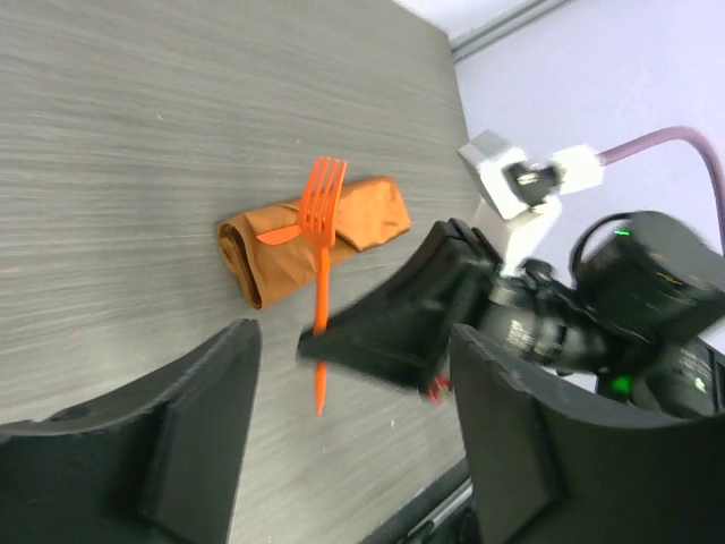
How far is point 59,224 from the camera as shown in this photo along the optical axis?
310 millimetres

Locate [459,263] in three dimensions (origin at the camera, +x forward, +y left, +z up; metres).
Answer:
(0.245, -0.053, 0.006)

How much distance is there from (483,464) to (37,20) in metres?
0.413

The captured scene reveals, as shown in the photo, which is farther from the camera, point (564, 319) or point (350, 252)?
point (350, 252)

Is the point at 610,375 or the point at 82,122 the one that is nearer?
the point at 610,375

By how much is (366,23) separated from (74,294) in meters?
0.537

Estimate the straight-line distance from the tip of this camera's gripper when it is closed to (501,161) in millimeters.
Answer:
132

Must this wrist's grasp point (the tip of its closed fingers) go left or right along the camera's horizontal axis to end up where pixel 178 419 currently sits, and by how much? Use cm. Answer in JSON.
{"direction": "left", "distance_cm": 3.1}

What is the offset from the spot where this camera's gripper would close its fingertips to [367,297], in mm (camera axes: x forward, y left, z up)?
(138, -6, 3)

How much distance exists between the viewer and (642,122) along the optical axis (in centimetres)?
67.9

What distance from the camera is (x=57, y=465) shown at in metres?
0.049

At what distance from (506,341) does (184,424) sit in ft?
0.715

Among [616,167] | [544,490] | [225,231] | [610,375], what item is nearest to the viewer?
[544,490]

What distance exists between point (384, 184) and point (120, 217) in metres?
0.309

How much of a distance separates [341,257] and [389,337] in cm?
23.8

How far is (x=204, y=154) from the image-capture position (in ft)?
1.330

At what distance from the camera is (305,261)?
45.4 centimetres

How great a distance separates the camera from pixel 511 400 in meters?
0.088

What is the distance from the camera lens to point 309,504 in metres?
0.425

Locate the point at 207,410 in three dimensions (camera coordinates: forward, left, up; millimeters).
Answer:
(96, 34, -30)

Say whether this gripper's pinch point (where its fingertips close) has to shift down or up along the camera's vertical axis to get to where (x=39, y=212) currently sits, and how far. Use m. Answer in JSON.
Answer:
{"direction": "up", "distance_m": 0.061}

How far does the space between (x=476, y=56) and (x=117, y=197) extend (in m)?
0.737

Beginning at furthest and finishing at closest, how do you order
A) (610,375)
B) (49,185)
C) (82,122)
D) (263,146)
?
1. (263,146)
2. (82,122)
3. (49,185)
4. (610,375)

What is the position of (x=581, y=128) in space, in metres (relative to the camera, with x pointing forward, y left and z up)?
(0.736, -0.364, 0.243)

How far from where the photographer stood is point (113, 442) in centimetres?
6.0

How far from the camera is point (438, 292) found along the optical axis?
0.254 metres

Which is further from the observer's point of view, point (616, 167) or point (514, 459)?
point (616, 167)
